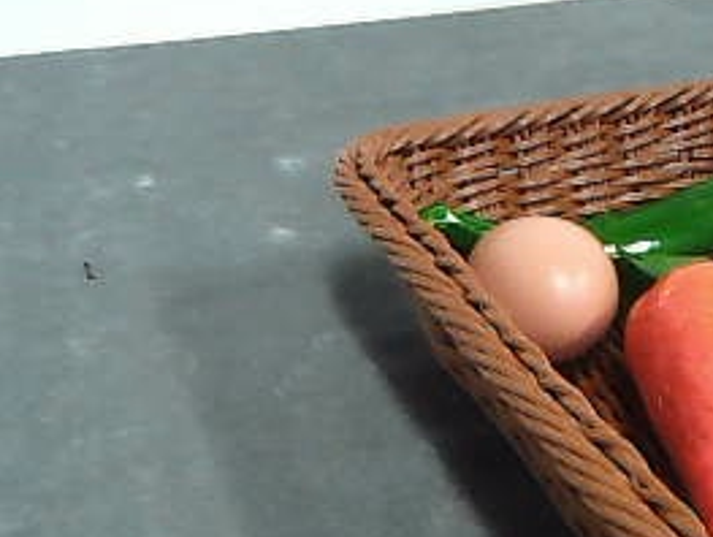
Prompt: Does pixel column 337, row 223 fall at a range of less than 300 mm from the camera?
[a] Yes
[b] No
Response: b

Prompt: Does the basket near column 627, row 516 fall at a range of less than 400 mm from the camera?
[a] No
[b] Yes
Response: b

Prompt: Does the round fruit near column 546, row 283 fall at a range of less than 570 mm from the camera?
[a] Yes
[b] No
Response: a

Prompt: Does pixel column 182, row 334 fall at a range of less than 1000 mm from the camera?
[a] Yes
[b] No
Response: a

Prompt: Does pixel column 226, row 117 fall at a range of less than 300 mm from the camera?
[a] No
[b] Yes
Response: a

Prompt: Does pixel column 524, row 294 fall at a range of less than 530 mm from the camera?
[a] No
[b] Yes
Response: b

